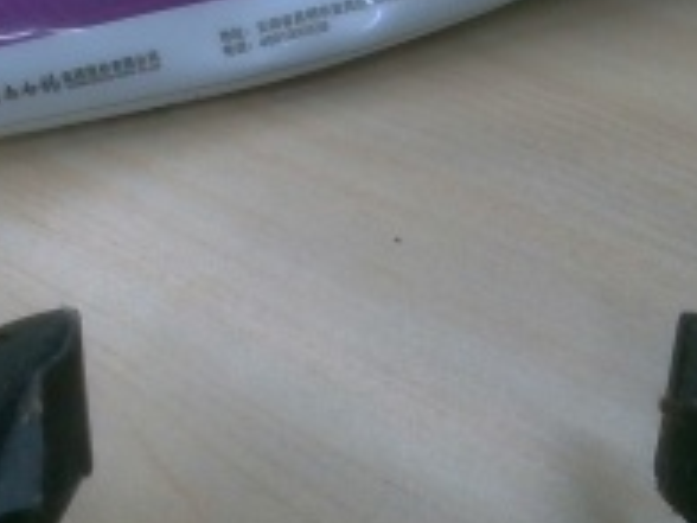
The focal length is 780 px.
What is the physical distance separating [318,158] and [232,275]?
2.8 cm

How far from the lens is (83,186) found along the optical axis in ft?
0.47

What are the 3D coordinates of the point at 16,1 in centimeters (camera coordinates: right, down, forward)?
(-5.6, -4.4, 12.8)

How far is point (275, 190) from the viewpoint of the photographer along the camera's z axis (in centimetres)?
14.1

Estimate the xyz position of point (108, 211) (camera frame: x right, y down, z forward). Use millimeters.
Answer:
(-44, -9, 140)

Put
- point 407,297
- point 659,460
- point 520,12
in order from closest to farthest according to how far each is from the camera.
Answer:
point 659,460, point 407,297, point 520,12

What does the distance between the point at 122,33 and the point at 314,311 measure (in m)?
0.06

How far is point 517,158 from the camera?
14.3 cm

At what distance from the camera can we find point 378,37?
0.14m

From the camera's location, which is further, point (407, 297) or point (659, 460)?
point (407, 297)

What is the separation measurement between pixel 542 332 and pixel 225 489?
0.06 m

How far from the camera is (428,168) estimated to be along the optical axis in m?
0.14

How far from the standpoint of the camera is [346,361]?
0.13 m

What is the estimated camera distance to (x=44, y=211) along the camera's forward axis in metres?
0.14

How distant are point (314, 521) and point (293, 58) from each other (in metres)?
0.08

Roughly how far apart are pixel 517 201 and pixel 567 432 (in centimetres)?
4.2

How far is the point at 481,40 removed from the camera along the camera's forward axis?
0.16m

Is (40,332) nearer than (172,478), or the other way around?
(40,332)

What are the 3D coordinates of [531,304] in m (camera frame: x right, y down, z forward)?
(0.030, 0.007, 0.130)

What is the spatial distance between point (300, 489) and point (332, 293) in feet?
0.11

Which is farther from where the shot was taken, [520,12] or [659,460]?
[520,12]

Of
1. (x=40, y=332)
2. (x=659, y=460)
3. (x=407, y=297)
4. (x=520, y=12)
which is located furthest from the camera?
(x=520, y=12)

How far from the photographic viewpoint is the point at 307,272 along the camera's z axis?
0.438 ft
